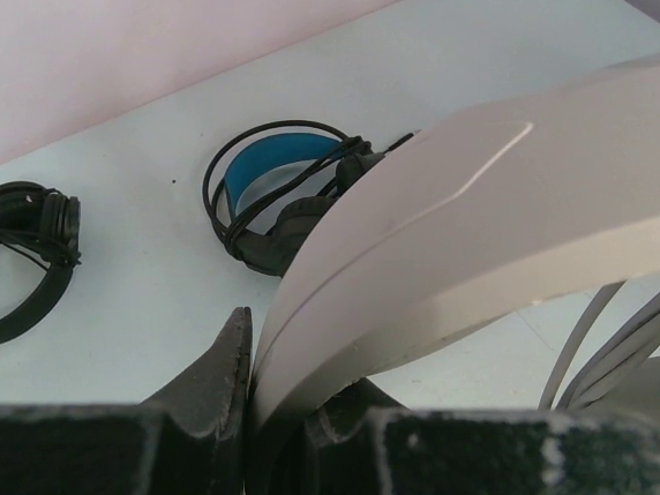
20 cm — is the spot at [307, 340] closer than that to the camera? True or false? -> True
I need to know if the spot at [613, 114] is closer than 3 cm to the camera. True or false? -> False
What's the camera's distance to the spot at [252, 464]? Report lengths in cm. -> That's 8.6 cm.
